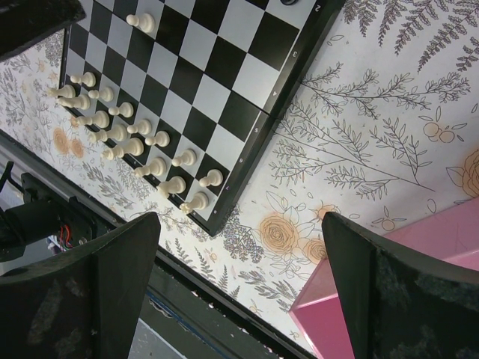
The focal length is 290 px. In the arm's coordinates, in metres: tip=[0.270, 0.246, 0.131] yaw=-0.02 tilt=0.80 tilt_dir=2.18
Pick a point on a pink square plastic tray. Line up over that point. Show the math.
Pink square plastic tray: pixel (443, 234)
Spot straight below the gripper: (314, 175)
Offset right in the picture: about 0.092 m
Offset up in the picture: about -0.019 m
Picture right, in the arm's axes = (cos(yaw), sin(yaw)) = (cos(-0.02), sin(-0.02)) = (1.000, -0.020)
Picture up, in the arm's axes = (-sin(yaw), cos(yaw)) = (0.020, 1.000)
Move = offset right * picture right + offset up * picture up = 0.092 * (1.000, -0.020) + (-0.019) * (0.020, 1.000) = (0.092, -0.021) m
Target = tip + move = (0.270, 0.246) + (0.092, -0.021) = (0.362, 0.225) m
Length of the move = sqrt(0.092^2 + (-0.021)^2) = 0.094 m
Lined up before moving (within 0.02 m)? 0.094 >= 0.02, so no
